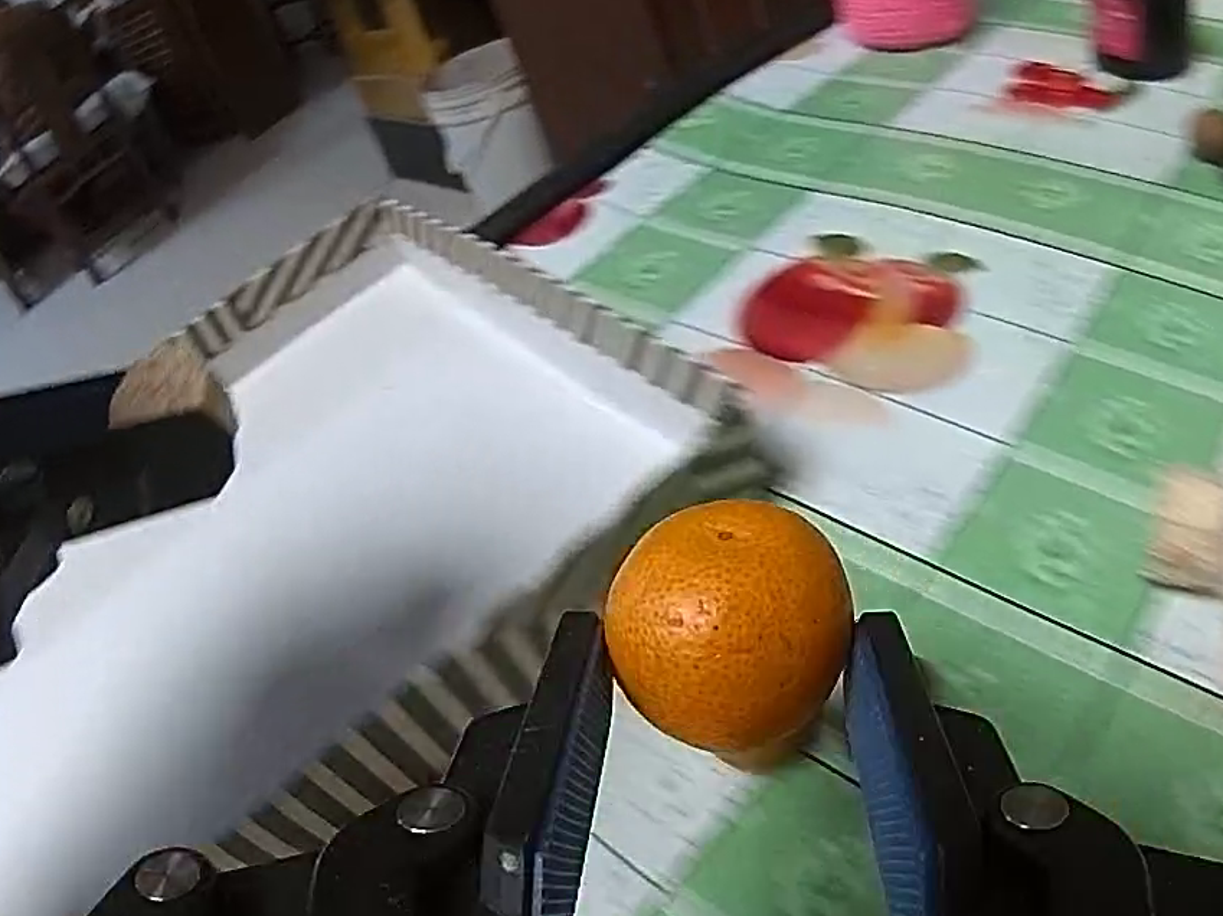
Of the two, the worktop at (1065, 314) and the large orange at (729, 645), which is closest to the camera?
The large orange.
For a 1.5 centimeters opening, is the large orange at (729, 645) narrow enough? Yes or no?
No.
